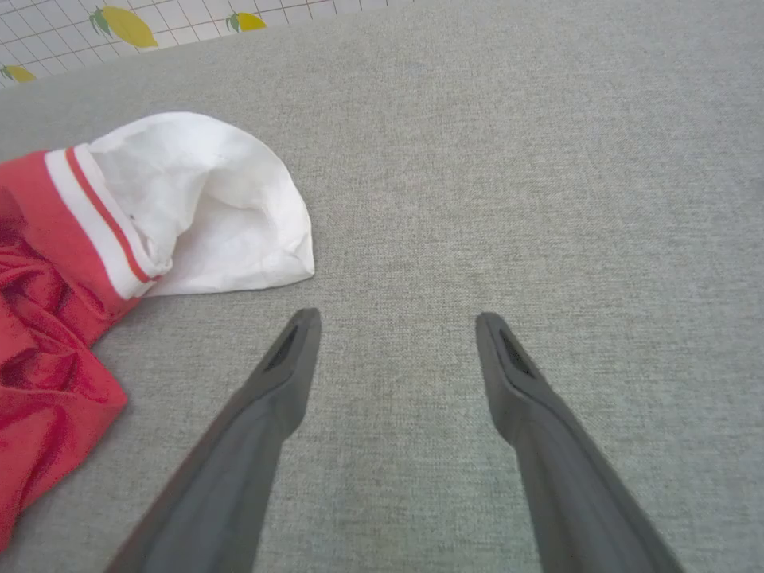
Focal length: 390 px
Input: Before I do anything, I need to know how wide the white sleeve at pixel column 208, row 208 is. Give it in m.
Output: The breadth of the white sleeve at pixel column 208, row 208 is about 0.063 m.
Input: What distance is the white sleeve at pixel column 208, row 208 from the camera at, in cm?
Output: The distance between the lens and the white sleeve at pixel column 208, row 208 is 16.8 cm.
